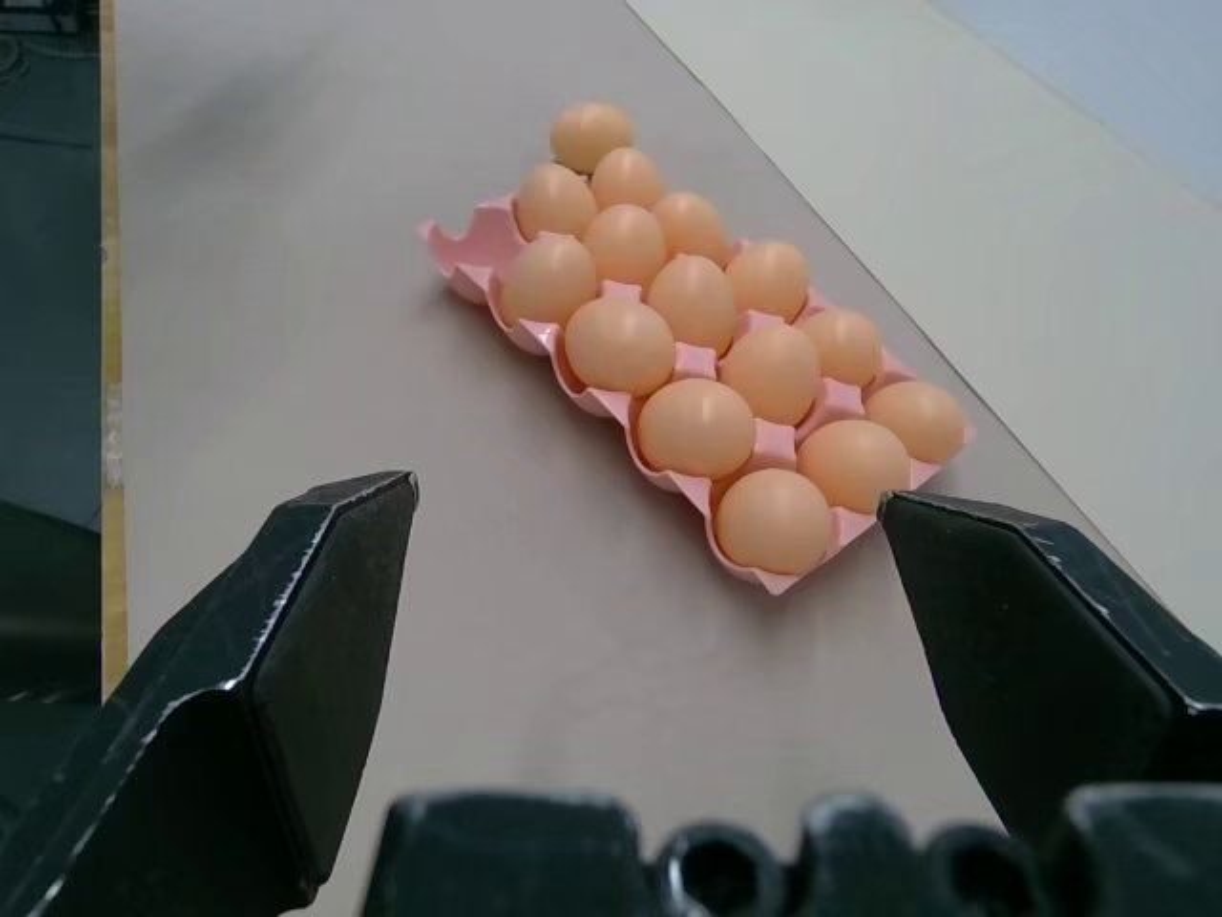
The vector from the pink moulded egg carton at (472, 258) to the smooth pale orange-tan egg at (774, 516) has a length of 196 millimetres.
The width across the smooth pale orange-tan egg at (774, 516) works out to 39 millimetres.
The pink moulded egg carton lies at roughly 358 millimetres from the camera.
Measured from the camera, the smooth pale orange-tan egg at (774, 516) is 252 millimetres away.
